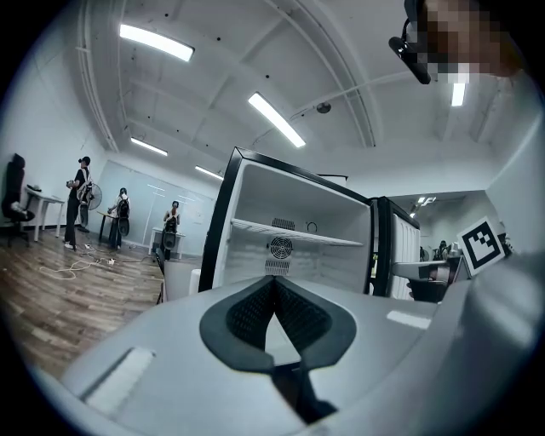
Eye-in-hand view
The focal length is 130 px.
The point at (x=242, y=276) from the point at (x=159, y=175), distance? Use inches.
198.1

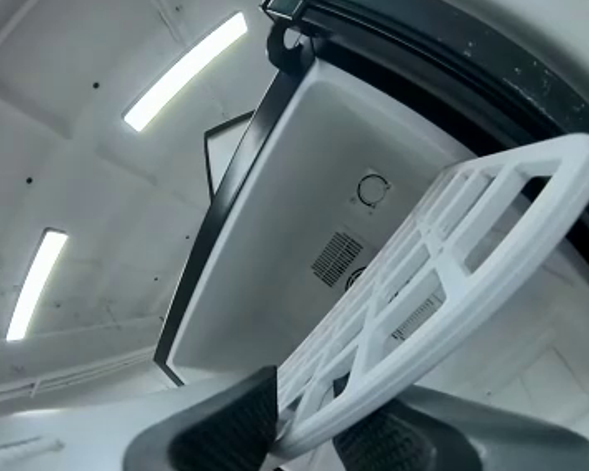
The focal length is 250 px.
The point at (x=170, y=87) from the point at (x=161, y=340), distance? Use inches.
74.1

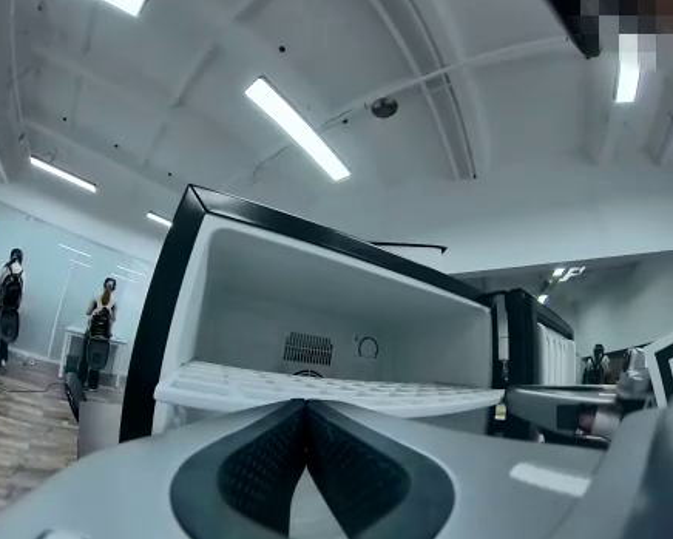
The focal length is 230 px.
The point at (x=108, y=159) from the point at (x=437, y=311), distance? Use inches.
197.6

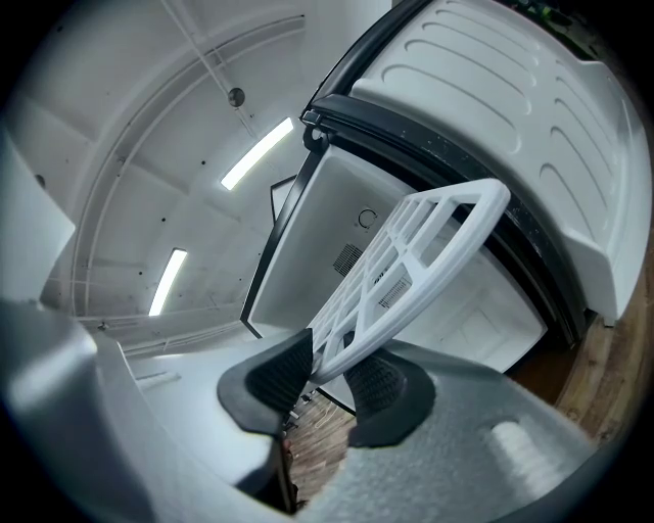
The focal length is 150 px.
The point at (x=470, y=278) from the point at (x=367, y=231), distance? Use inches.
11.2

